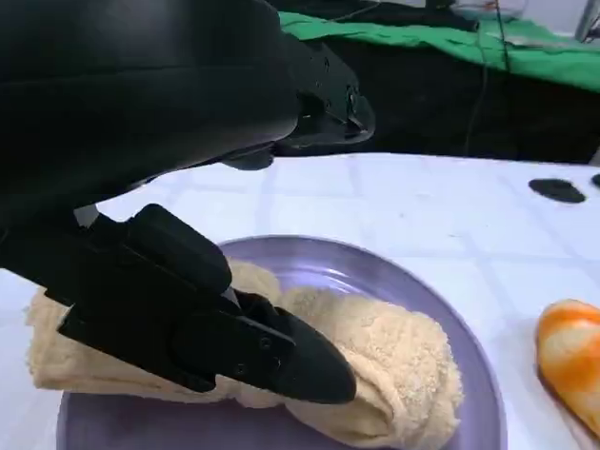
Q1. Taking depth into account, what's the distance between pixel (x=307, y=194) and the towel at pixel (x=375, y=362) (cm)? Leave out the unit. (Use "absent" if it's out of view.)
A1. 25.6

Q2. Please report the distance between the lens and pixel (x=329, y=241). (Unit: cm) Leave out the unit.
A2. 26.1

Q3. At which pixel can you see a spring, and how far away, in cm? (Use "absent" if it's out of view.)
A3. absent

